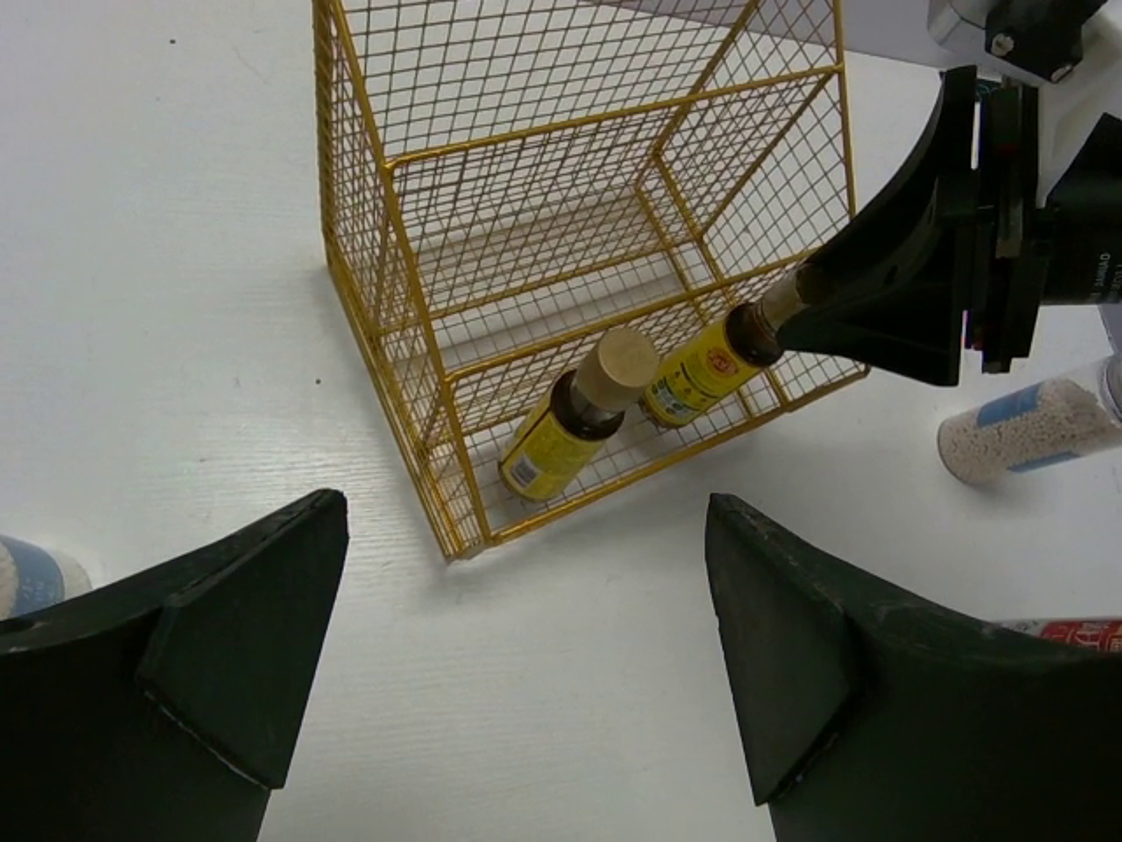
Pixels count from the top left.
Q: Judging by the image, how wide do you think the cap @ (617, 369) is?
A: 35mm
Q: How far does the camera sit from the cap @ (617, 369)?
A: 279mm
